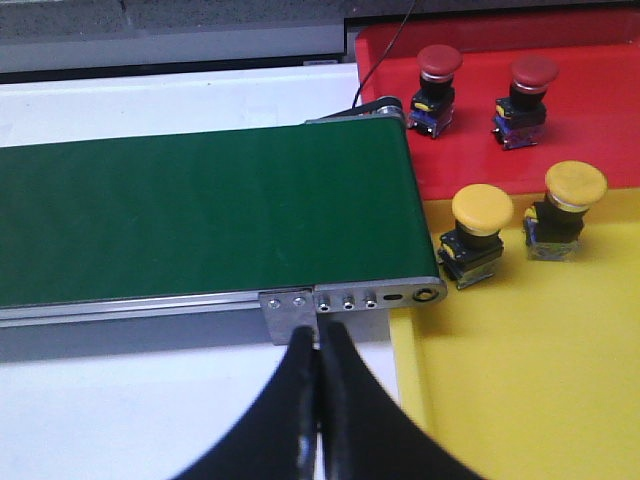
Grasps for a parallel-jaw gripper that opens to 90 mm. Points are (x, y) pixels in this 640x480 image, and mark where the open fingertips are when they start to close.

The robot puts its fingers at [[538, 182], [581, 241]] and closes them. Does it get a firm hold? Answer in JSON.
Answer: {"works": true}

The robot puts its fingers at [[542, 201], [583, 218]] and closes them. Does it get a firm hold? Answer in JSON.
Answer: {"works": false, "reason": "too_narrow"}

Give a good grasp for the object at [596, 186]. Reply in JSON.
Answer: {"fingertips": [[520, 194], [607, 227]]}

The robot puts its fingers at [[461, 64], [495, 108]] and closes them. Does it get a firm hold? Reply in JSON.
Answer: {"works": false, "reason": "slips"}

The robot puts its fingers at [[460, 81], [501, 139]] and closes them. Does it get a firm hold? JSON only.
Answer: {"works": false, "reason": "misses"}

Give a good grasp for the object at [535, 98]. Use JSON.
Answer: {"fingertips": [[489, 91], [562, 105]]}

